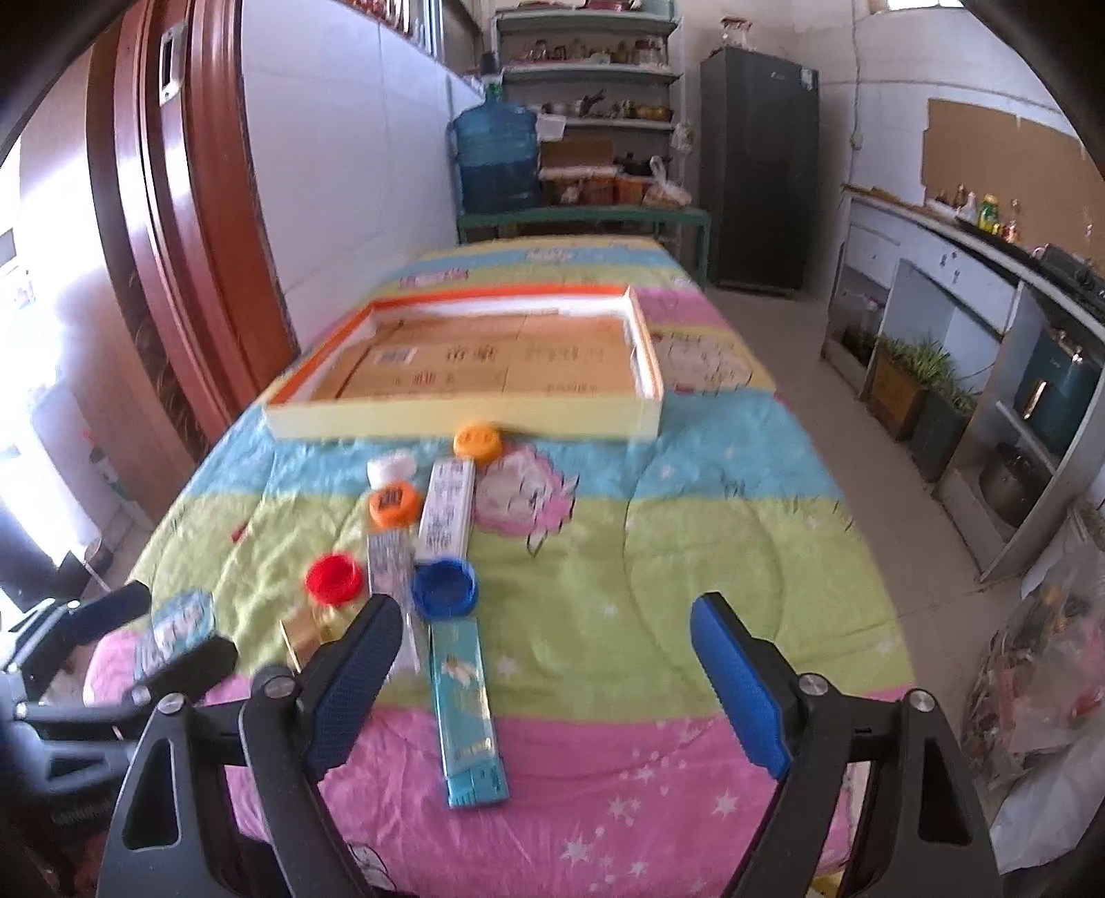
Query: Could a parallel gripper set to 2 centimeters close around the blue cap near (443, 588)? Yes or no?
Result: No.
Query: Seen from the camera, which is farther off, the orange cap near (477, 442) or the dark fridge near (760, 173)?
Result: The dark fridge.
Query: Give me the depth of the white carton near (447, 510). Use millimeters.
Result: 224 millimeters.
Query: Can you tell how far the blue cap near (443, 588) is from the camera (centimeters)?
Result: 19 centimeters.
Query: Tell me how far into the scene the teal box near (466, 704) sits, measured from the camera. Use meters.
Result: 0.15 meters.
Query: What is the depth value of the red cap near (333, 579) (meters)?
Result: 0.20 meters.
